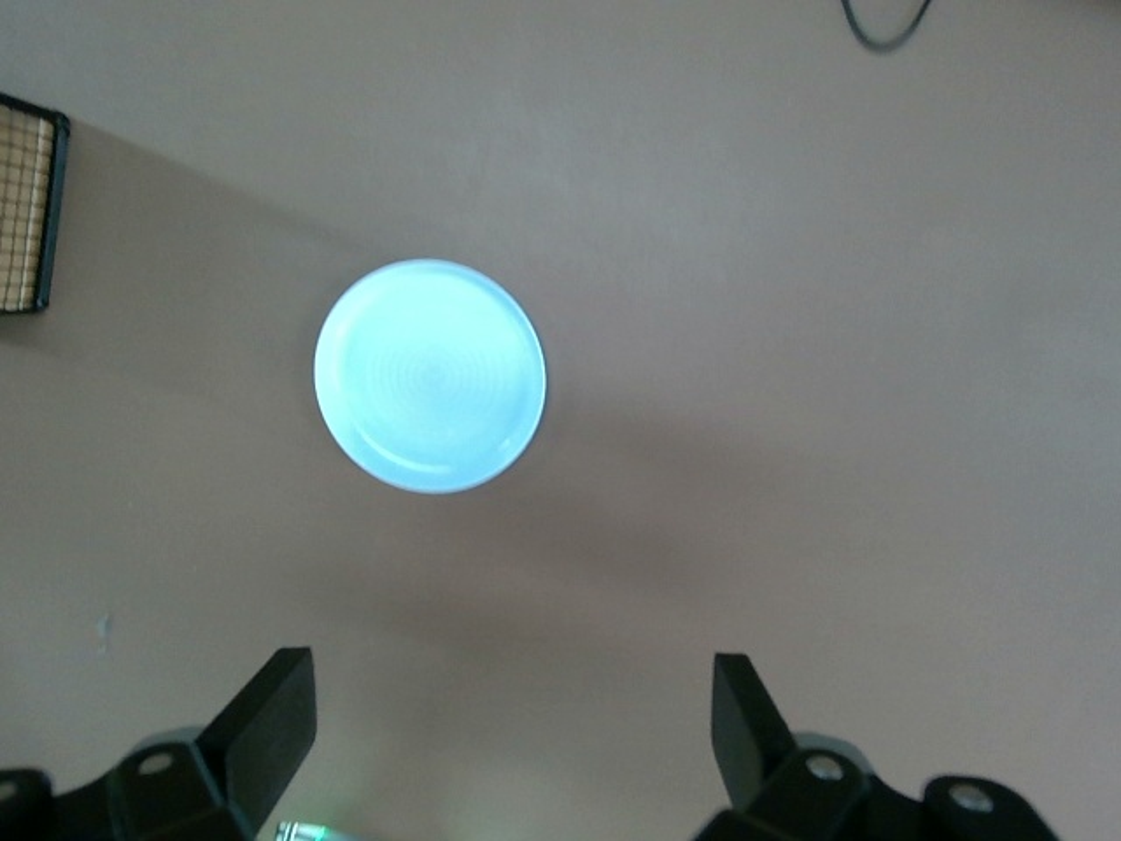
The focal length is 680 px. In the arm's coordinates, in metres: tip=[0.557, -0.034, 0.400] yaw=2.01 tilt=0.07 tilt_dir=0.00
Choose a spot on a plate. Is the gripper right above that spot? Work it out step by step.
Plate: at (430, 377)
Where the gripper would land: (561, 407)
Offset right in the picture ≈ -0.107 m
Offset up in the picture ≈ 0.027 m
Picture right, in the arm's axes = (cos(yaw), sin(yaw)) = (cos(2.01), sin(2.01)) = (-0.425, 0.905)
Picture up, in the arm's axes = (-sin(yaw), cos(yaw)) = (-0.905, -0.425)
Move = offset right × picture right + offset up × picture up = -0.107 × (-0.425, 0.905) + 0.027 × (-0.905, -0.425) = (0.021, -0.108) m
Goal = tip + move = (0.557, -0.034) + (0.021, -0.108) = (0.578, -0.142) m
Length of the move = √(0.021² + (-0.108)²) = 0.110 m
Lined up (within 0.02 m)? 0.110 ≥ 0.02, so no
